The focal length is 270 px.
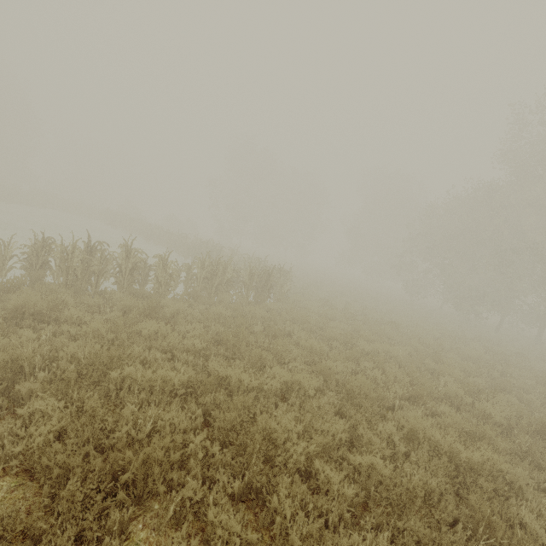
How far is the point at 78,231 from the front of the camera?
22969 millimetres

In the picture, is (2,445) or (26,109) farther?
(26,109)

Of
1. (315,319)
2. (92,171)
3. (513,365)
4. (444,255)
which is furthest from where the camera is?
(92,171)

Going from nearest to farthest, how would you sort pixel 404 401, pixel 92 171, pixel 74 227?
pixel 404 401 < pixel 74 227 < pixel 92 171

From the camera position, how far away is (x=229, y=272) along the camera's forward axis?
11.3 m

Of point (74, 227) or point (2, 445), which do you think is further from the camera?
point (74, 227)

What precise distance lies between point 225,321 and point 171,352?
265cm

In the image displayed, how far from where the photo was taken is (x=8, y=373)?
3.79 m

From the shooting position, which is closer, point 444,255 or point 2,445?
point 2,445

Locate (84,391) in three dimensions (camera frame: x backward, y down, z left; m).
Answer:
(-3.88, 1.68, 2.67)

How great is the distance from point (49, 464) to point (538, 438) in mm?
9008

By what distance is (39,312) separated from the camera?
5.86 meters

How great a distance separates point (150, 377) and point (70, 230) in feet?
78.5

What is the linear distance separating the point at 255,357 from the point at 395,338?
26.2 ft

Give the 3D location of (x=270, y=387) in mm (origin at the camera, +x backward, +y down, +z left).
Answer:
(-5527, 2323, 60)

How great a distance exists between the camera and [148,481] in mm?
2943

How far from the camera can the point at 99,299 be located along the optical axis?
7.25 metres

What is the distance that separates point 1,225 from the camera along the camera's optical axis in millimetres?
18000

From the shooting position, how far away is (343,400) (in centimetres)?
532
